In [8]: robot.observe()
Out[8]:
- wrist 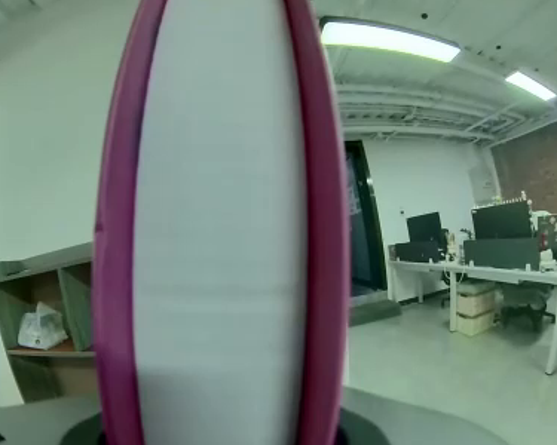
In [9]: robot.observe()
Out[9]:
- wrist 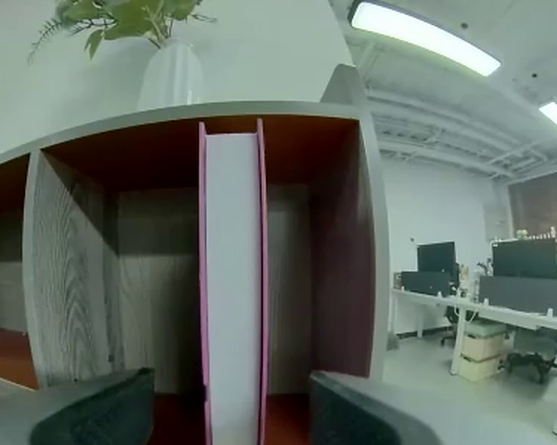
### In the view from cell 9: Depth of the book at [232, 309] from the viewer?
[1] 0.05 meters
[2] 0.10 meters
2

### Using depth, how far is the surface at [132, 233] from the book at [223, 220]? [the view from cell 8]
0.02 meters

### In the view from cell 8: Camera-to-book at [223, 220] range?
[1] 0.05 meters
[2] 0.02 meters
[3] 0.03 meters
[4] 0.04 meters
1

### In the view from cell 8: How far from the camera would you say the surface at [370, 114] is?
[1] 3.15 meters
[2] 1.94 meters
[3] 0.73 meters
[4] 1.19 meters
1

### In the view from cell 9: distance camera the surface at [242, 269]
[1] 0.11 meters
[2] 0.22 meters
1

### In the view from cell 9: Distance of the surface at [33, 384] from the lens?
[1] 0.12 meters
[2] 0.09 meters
2

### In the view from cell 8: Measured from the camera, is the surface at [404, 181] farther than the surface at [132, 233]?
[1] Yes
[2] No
1

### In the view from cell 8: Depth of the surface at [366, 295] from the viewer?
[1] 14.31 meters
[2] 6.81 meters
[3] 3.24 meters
3

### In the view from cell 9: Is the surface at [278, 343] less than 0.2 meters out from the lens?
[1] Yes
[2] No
2

